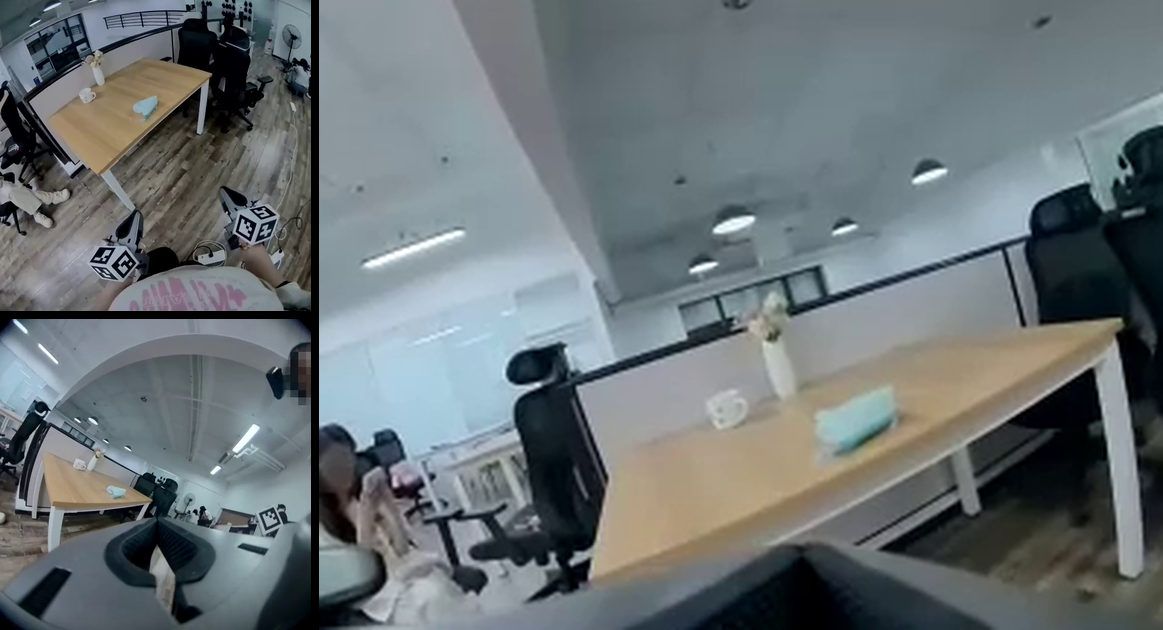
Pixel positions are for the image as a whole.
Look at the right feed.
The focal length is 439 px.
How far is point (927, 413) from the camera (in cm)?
78.5
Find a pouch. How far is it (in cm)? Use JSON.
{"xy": [857, 424], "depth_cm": 74.0}
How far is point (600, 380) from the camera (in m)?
1.250
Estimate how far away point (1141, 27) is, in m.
3.474
